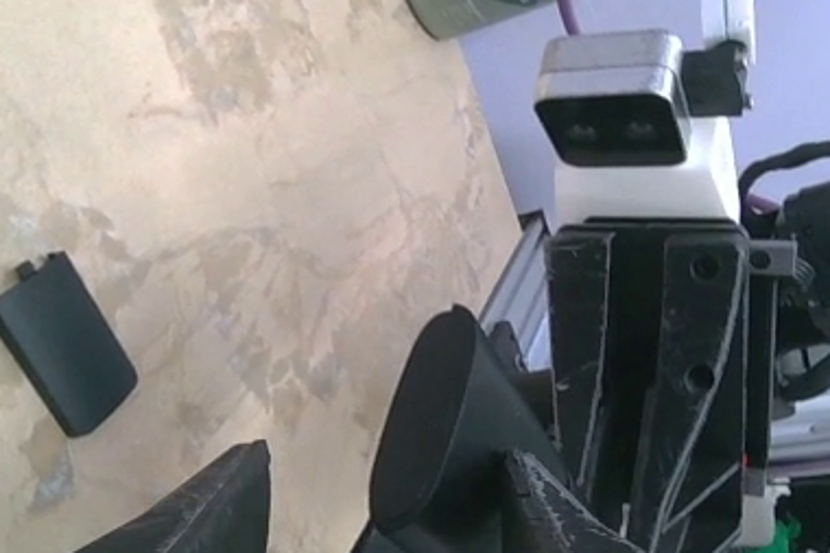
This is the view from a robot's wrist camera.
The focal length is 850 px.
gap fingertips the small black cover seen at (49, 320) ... 184 mm.
